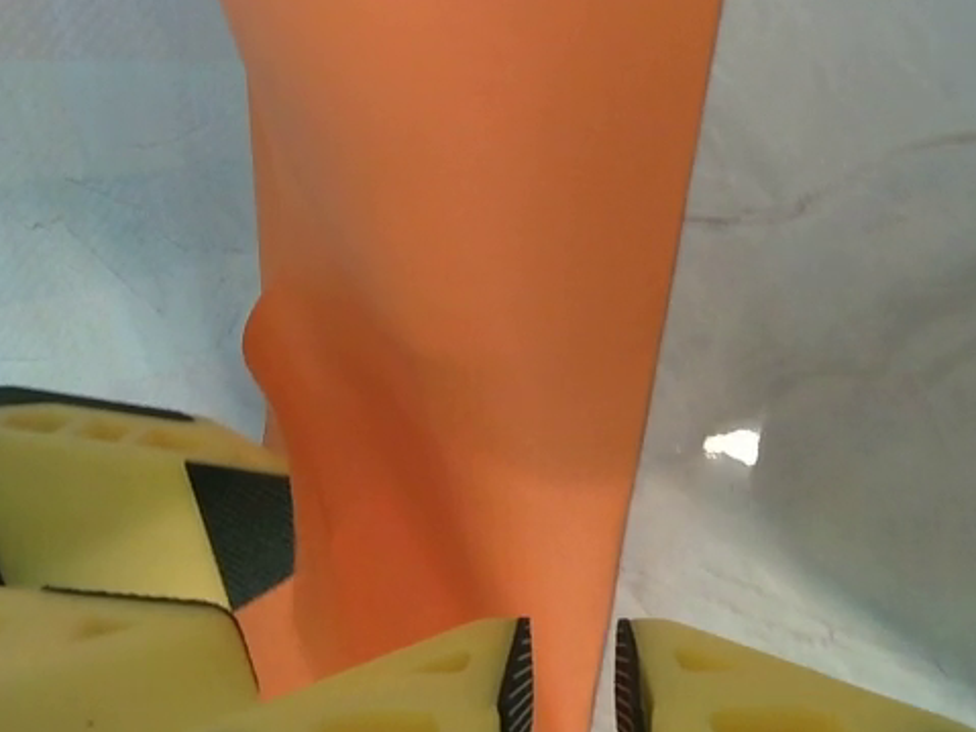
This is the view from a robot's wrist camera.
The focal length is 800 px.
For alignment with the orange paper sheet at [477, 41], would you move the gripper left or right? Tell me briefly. Left, judging by the image.
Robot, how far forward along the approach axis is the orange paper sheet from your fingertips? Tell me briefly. The orange paper sheet: 1.9 inches.
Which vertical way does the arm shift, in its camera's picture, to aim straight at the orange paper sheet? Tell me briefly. In the picture, up.
